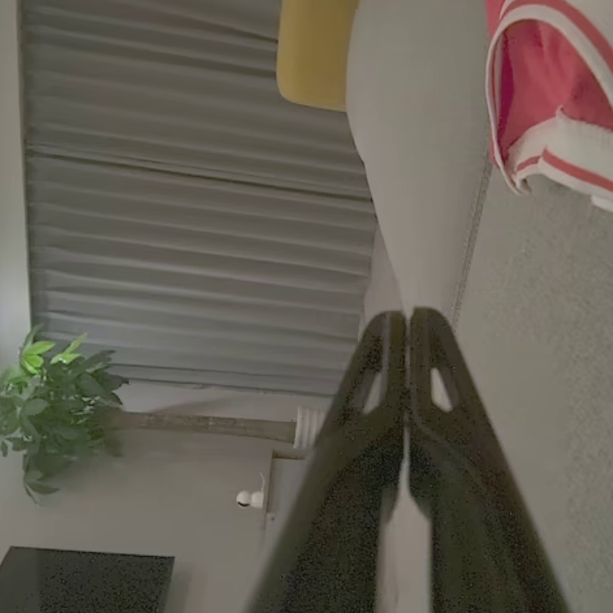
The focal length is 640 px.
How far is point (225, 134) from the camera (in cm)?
377.5
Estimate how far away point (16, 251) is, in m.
3.83
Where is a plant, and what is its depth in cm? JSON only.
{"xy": [55, 398], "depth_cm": 333.2}
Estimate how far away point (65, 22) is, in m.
3.46
